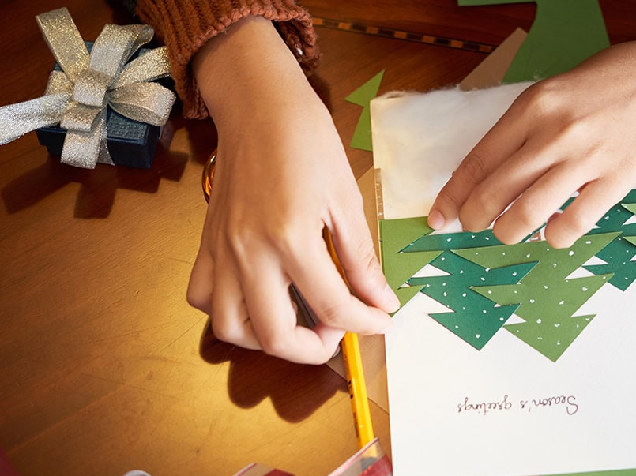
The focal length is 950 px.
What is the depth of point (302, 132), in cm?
41.6
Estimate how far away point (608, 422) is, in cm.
42.2
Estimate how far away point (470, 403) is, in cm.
42.6
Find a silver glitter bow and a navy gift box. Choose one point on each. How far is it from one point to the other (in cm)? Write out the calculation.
Silver glitter bow: at (89, 89), depth ≈ 44.0 cm
Navy gift box: at (118, 133), depth ≈ 44.8 cm
Gap across the image ≈ 2.2 cm
Depth gap = 44.8 − 44.0 = 0.8 cm
Straight-line distance = √(gap across the image² + depth gap²) = √(2.2² + 0.8²) = 2.3 cm
